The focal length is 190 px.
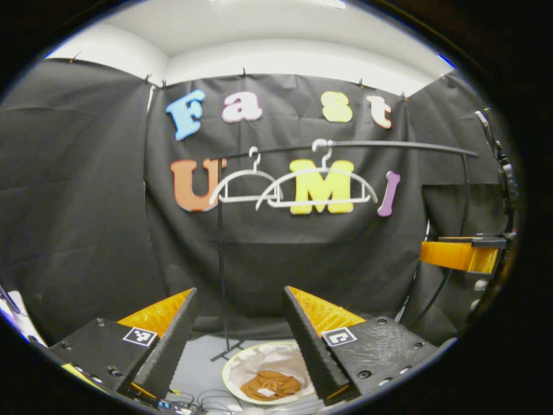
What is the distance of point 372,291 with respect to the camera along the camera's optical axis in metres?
1.00

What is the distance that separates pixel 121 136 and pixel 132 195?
362mm

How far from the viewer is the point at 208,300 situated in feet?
3.21

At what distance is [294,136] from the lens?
2.909 feet

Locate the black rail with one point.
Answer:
(394, 144)

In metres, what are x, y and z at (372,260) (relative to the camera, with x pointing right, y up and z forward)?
(0.590, -0.350, 0.961)

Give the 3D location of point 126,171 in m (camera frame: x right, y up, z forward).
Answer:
(-0.734, 0.215, 0.676)

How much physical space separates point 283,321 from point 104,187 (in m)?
1.37

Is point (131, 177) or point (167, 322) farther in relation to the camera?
point (131, 177)

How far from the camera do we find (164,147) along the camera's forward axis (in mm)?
823

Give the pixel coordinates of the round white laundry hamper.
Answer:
(238, 369)

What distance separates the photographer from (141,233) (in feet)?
2.53

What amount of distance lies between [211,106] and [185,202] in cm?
63.2

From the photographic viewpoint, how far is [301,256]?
36.07 inches

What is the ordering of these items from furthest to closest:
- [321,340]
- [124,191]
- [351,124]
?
1. [351,124]
2. [124,191]
3. [321,340]

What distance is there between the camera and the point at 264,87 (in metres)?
0.85

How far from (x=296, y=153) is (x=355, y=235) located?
0.58m

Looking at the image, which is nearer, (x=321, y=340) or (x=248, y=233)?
(x=321, y=340)

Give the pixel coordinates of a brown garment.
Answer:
[273,385]

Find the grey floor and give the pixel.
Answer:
(198,363)

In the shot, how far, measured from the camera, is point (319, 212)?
3.005 feet
